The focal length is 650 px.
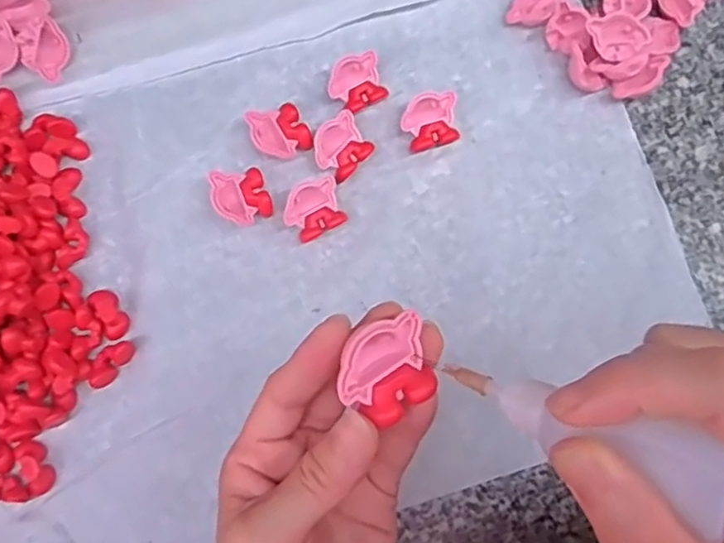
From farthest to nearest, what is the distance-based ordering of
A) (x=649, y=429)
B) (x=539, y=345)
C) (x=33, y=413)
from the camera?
(x=539, y=345) > (x=33, y=413) > (x=649, y=429)

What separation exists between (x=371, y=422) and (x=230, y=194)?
0.215m

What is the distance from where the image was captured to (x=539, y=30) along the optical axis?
425mm

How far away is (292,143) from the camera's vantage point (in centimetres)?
39.9

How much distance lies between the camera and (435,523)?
37.7 centimetres

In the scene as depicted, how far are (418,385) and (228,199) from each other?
0.210 m

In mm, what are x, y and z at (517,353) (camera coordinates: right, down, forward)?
(95, 50, 396)

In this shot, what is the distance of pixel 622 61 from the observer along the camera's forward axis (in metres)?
0.399

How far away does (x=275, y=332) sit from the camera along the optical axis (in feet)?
1.275

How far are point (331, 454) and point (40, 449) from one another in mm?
237

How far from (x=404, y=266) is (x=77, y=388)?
207mm

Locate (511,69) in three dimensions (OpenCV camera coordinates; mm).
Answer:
(98, -133, 426)

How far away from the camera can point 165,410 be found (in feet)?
1.242

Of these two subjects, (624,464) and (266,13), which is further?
(266,13)

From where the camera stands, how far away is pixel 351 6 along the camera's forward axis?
0.421 meters

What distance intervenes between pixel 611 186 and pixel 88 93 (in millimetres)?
339

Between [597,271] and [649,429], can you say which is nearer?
[649,429]

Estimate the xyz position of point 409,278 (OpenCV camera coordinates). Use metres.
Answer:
(0.030, 0.004, 0.399)

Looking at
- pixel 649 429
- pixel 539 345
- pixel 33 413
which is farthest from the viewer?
pixel 539 345

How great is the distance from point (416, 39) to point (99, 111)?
0.210 m

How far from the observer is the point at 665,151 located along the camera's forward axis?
421mm

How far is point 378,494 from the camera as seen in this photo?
9.78 inches

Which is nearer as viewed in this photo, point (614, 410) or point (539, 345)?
point (614, 410)
